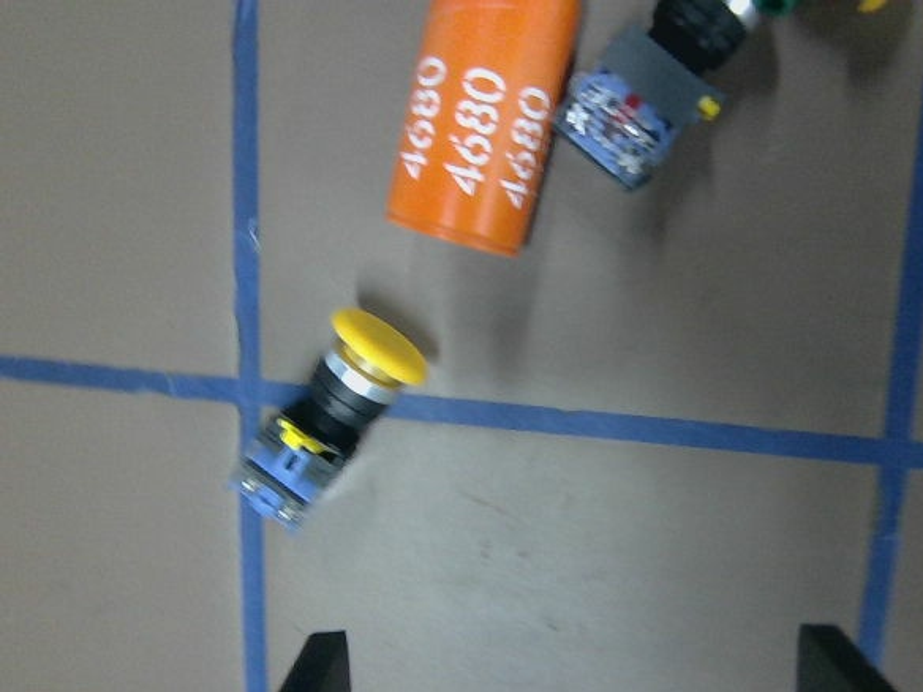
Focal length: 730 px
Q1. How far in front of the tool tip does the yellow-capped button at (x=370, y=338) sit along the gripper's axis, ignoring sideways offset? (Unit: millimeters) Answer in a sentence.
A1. In the pointing direction, the distance still to close between the jaws and the yellow-capped button at (x=370, y=338) is 93 mm.

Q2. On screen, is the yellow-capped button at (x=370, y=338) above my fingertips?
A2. Yes.

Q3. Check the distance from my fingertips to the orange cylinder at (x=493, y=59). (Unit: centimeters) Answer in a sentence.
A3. Right now, the orange cylinder at (x=493, y=59) is 15.8 cm from the gripper tips.

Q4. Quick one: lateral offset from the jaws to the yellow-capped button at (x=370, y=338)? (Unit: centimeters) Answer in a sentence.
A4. The lateral move that lines the hand up with the yellow-capped button at (x=370, y=338) is 6.0 cm left.

